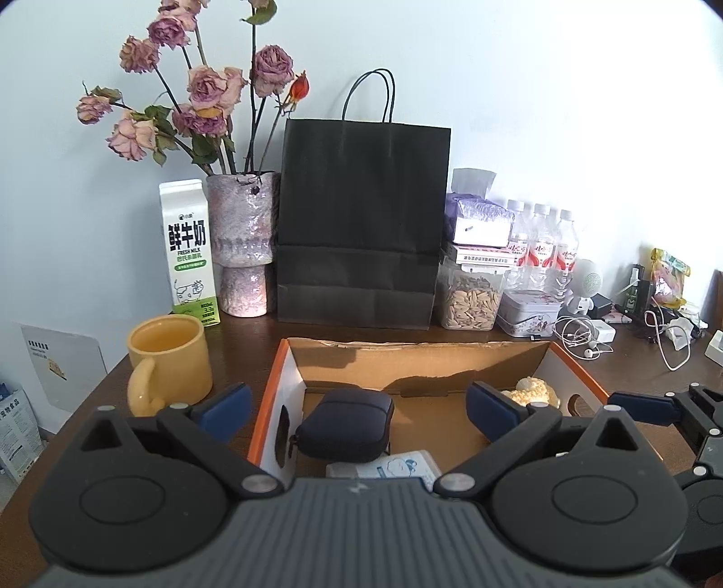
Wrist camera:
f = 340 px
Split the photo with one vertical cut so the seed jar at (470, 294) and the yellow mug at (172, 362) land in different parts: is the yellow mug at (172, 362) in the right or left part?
left
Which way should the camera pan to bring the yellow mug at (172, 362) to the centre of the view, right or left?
left
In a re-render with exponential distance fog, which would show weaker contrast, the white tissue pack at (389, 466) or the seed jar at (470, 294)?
the seed jar
